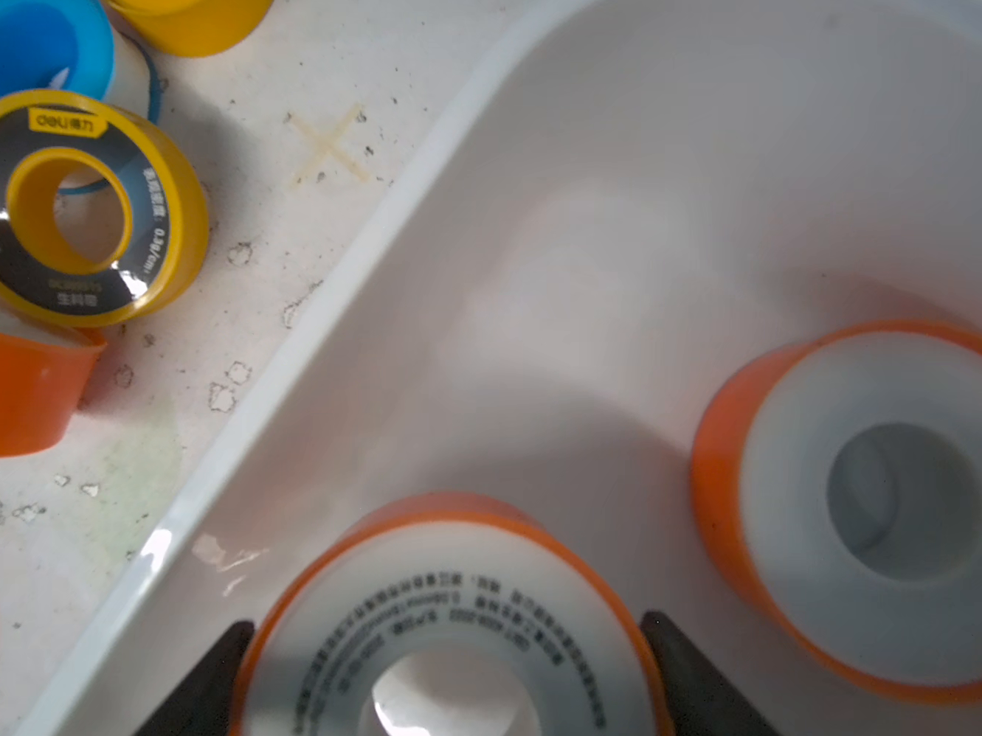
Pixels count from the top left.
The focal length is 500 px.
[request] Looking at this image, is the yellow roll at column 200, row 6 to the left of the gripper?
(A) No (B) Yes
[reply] B
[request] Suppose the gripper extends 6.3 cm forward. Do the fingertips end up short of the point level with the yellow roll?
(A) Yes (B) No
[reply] A
